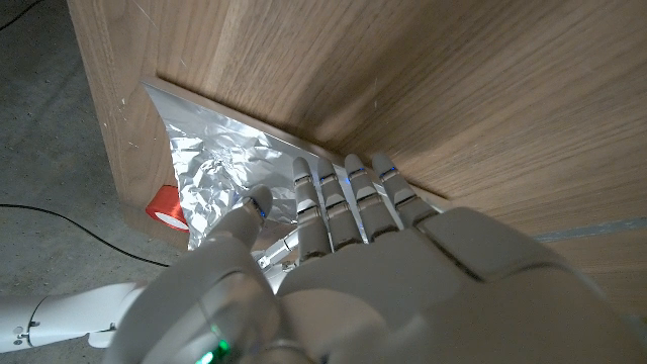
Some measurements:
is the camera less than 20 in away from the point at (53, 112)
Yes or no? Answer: no
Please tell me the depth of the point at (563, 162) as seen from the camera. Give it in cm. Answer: 17.4 cm from the camera.
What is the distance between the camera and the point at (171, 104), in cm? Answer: 19.9 cm.
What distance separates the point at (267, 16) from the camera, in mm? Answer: It's 147 mm away.
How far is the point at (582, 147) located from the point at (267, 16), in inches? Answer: Around 9.3 in, point to point.
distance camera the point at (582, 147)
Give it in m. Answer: 0.162 m or so.
